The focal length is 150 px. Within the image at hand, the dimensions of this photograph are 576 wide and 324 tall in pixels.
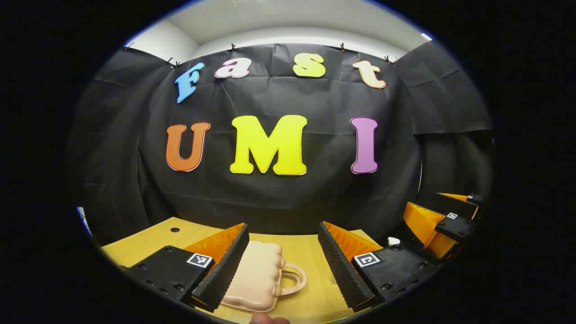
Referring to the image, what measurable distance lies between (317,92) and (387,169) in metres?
0.589

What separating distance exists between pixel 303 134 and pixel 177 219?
33.79 inches

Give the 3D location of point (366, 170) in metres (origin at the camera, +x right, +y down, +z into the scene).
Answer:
(0.387, 0.039, 0.628)

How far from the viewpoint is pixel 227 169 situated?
0.625 m

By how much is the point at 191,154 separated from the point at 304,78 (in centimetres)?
75.6

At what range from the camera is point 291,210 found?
63.3 cm

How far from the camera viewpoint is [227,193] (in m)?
0.624

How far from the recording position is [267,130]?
0.636 metres

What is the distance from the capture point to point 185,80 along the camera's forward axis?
612 millimetres

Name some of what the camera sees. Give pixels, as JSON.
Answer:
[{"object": "pale pink suitcase", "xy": [256, 279]}]

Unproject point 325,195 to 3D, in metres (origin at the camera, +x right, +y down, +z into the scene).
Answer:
(0.178, 0.174, 0.636)

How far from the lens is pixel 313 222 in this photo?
638mm

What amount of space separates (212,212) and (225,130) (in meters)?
0.477

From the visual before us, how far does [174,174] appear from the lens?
24.11 inches

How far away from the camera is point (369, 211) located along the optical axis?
631mm
